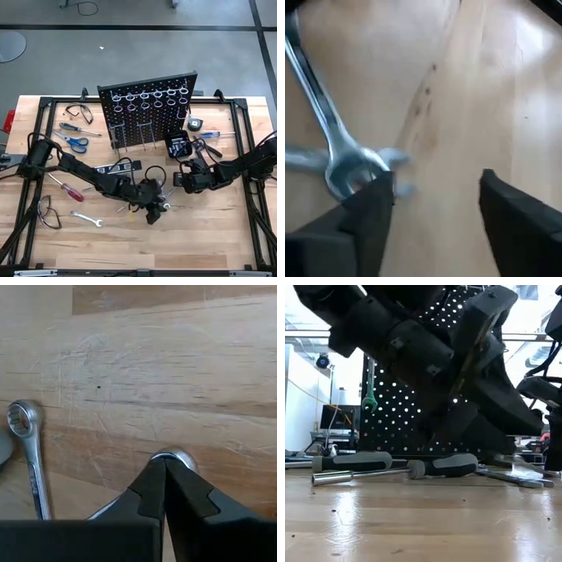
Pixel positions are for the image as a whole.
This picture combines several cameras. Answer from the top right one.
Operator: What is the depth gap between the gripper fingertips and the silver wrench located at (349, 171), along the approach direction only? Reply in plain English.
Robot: Measured along the approach axis, the fingertips are short of the silver wrench located at (349, 171) by 0.024 metres.
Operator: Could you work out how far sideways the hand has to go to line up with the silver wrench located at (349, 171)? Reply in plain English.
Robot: Lining my fingers up with the silver wrench located at (349, 171) takes a sideways move of 0.045 metres left.
